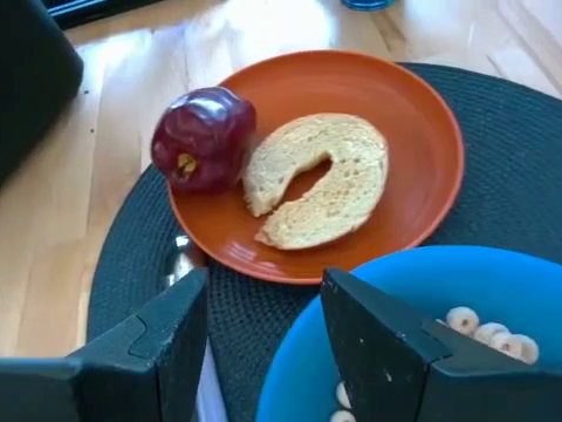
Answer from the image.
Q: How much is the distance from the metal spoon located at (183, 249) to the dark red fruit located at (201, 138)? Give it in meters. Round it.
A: 0.09 m
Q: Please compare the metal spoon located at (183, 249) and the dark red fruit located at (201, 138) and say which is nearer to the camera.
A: the dark red fruit
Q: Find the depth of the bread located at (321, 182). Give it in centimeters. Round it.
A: 25 cm
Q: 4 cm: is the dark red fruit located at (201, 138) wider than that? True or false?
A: true
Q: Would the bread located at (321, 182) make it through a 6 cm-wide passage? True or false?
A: false
